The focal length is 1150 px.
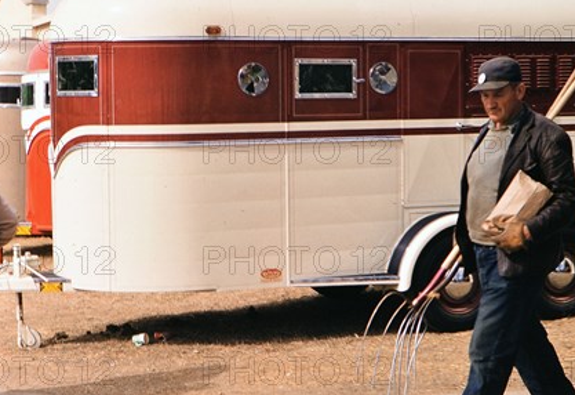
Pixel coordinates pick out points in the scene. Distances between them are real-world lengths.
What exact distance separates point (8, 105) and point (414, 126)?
28.5ft

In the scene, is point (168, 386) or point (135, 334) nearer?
point (168, 386)

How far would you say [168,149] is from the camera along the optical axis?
356 inches

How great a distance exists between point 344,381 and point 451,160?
2604 millimetres

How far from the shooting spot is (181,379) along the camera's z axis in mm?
8144

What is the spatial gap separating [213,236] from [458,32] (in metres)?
2.71

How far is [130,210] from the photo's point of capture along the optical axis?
358 inches

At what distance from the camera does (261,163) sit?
925 centimetres

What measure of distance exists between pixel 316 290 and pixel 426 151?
284 cm

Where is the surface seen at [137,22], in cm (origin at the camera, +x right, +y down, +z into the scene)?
(-117, -135, 900)

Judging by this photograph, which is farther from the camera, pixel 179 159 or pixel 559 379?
pixel 179 159

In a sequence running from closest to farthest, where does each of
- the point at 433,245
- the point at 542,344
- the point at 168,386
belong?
the point at 542,344 → the point at 168,386 → the point at 433,245

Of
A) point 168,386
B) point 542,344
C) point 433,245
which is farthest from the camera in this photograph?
point 433,245

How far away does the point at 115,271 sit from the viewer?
9.13 metres

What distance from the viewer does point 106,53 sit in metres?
9.05

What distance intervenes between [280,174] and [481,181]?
3733 mm

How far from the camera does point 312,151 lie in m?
9.37

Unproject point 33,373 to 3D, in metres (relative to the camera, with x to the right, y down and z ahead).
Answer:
(-1.83, 1.27, 8.39)

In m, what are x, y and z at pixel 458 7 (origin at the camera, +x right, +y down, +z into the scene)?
(1.46, -1.62, 9.76)

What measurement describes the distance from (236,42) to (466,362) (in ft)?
10.1

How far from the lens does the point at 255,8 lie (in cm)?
921

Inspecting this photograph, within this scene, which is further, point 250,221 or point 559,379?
point 250,221

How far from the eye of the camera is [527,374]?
231 inches
